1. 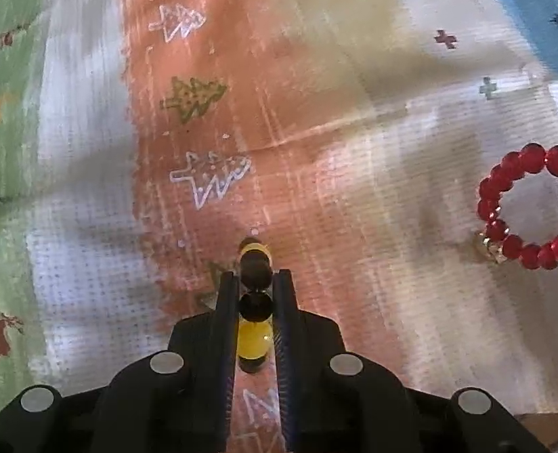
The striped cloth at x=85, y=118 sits 9.5 in from the camera.
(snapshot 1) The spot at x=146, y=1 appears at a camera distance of 10.8 in.
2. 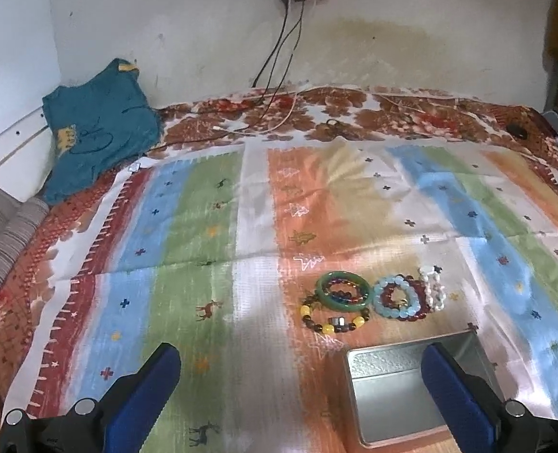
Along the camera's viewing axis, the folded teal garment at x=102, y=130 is 30.6 in out.
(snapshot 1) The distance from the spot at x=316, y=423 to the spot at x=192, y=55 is 9.9 in.
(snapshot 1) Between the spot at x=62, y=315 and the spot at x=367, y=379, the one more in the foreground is the spot at x=367, y=379.
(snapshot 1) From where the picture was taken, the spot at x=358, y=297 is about 8.4 in away.
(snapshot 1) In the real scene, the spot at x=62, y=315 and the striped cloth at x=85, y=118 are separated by 5.0 in, point to point.
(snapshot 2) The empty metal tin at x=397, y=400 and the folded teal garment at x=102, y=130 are 39.0 in apart.
